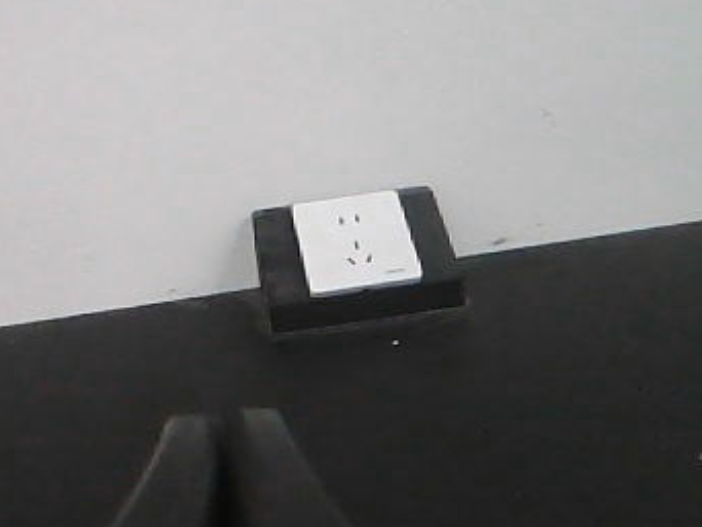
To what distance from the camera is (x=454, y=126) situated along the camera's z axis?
2.660ft

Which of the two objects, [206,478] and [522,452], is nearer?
[206,478]

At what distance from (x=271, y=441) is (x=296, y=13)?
0.672 meters

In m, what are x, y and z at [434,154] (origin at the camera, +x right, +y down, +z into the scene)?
(0.067, -0.088, 0.817)

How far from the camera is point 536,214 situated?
858mm

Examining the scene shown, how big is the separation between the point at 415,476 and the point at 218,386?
0.167 m

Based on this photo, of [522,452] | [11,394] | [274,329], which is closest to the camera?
[522,452]

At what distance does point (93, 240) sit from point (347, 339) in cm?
22.3

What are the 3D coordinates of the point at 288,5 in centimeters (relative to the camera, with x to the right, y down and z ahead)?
(-4.5, -19.3, 74.2)

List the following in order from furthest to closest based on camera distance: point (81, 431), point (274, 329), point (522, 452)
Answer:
1. point (274, 329)
2. point (81, 431)
3. point (522, 452)

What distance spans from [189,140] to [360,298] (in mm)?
180

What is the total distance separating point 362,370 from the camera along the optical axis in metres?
0.687

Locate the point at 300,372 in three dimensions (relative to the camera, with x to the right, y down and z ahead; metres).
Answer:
(-0.034, 0.074, 0.690)

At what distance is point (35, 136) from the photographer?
0.742 metres

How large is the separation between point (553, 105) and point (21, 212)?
42.9 cm

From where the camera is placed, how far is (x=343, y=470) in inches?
22.93

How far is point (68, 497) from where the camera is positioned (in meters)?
0.575

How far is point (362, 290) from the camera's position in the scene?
74.9cm

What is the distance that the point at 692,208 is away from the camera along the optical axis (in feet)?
2.890

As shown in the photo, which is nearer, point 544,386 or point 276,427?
point 276,427

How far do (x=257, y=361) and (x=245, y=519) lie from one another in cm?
61.3

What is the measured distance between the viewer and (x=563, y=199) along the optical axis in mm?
857

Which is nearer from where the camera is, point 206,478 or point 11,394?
point 206,478
